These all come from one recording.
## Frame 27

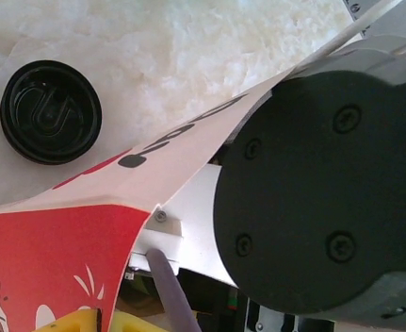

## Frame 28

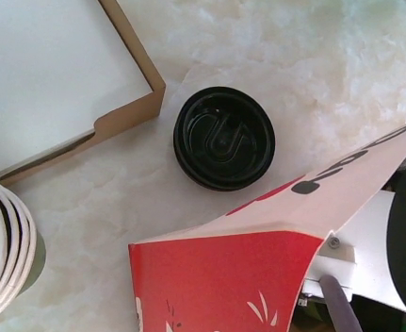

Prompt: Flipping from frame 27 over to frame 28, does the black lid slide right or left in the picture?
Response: Right.

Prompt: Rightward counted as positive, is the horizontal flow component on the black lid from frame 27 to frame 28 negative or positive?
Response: Positive.

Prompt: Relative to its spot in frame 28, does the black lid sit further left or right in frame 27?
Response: Left.

